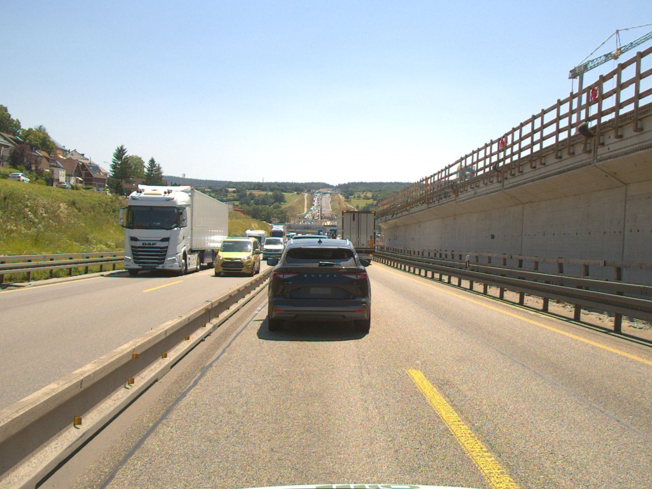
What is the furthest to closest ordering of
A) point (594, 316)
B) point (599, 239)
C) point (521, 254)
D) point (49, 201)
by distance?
1. point (49, 201)
2. point (521, 254)
3. point (599, 239)
4. point (594, 316)

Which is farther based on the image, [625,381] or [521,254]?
[521,254]

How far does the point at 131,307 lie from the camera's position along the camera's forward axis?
1532 centimetres

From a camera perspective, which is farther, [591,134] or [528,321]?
[591,134]

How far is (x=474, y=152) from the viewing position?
116ft

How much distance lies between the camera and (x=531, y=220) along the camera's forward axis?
94.8 feet

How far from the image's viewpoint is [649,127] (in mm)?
16694

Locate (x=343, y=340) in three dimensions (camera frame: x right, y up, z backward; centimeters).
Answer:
(28, -145, -1051)

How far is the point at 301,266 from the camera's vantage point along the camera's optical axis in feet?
35.0

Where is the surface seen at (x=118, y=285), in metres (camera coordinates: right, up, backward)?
(-7.07, -1.35, -22.57)

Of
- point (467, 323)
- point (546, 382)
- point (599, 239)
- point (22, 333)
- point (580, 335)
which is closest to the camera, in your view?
point (546, 382)

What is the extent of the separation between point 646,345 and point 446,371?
438 cm

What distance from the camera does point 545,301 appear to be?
54.8 ft

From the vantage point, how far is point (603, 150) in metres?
19.4

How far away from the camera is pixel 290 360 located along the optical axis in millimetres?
8668

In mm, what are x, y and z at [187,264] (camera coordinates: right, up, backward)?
(-6550, -916, -31166)

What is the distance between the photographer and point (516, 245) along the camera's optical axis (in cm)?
3078

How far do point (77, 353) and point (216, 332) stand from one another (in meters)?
2.78

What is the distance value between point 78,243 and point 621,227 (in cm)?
4594

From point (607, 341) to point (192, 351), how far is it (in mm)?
6749

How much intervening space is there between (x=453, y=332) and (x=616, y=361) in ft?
10.7

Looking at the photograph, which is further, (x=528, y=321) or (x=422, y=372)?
(x=528, y=321)

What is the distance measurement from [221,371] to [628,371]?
504 centimetres
